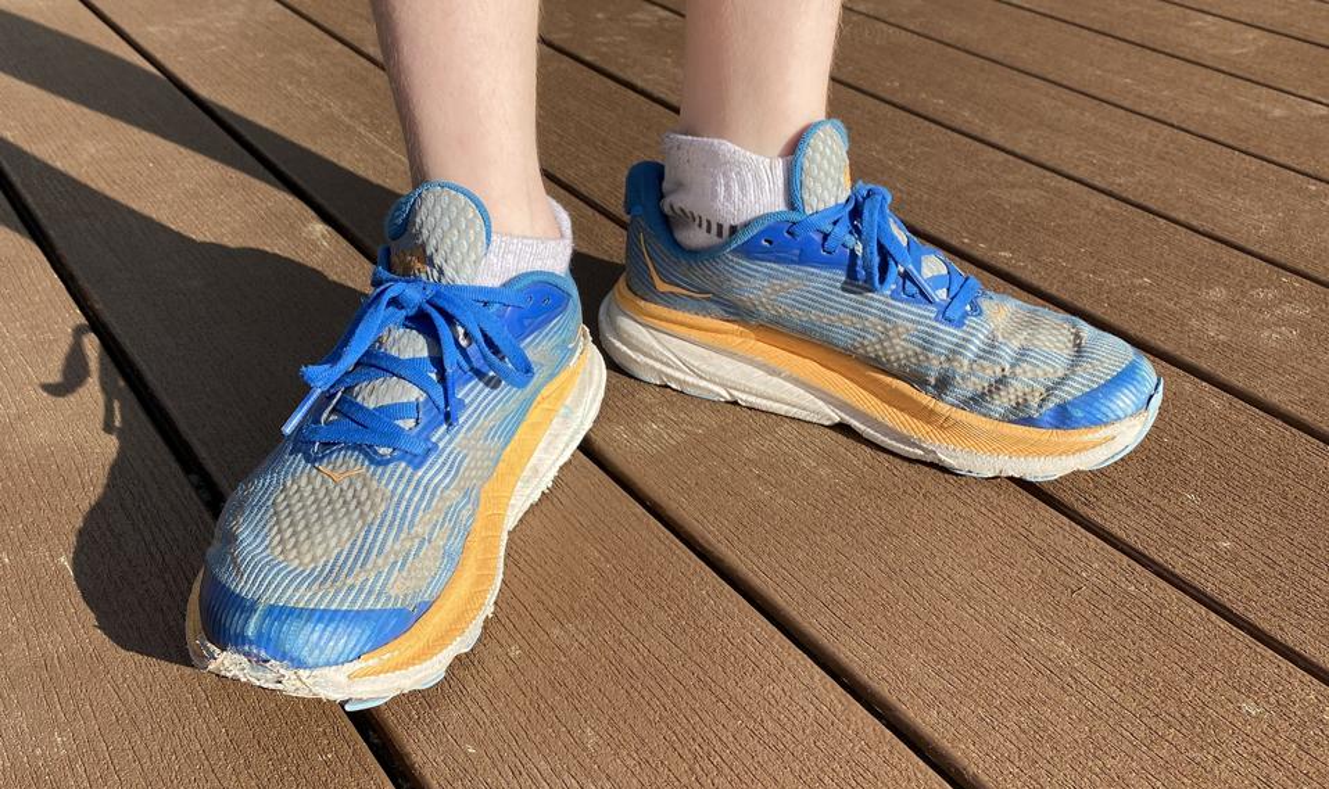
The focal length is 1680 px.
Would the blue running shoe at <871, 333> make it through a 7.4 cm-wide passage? nope
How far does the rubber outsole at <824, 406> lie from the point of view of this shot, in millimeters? 827 mm
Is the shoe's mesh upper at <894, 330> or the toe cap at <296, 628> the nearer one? the toe cap
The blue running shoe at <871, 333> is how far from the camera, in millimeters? 799 mm
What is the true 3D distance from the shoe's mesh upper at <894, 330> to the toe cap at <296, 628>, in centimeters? 31.1 cm
